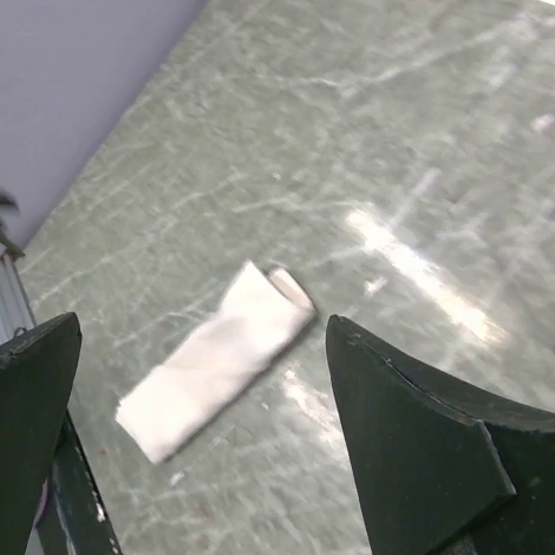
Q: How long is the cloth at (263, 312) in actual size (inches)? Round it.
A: 10in
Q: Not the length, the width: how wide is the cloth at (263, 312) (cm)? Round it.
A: 9cm
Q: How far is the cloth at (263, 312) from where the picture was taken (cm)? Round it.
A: 48cm
